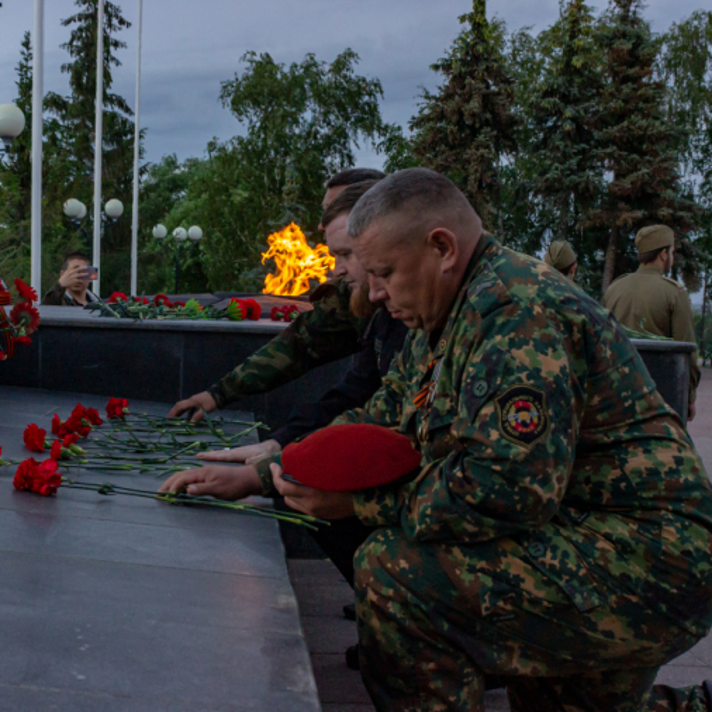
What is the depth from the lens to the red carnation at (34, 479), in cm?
235.5
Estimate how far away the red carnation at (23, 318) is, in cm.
401.2
